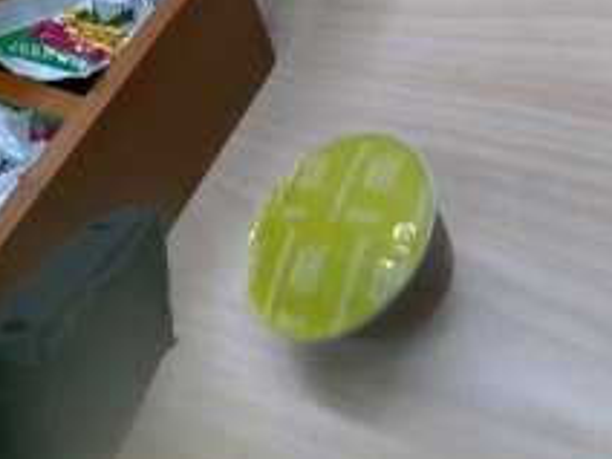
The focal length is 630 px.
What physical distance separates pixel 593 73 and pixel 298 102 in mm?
96

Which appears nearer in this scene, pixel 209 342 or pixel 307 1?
pixel 209 342

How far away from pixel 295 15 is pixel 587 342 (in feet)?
0.502

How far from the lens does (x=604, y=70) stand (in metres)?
0.191

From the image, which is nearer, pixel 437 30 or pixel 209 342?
pixel 209 342

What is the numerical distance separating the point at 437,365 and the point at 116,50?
123 millimetres

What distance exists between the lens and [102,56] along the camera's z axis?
17.6cm

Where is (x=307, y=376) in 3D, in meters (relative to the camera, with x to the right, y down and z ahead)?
(0.001, 0.039, 0.170)

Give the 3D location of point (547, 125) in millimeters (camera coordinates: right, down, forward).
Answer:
(74, -32, 187)

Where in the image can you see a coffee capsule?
(347, 238)

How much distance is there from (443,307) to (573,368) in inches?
1.42

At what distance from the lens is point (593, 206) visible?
172 mm

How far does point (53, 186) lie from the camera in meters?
0.153

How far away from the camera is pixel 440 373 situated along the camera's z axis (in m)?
0.162

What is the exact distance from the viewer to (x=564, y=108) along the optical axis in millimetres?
188

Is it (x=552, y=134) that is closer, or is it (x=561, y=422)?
(x=561, y=422)

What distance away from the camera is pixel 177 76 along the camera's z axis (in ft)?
0.586

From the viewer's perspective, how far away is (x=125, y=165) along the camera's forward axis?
173mm
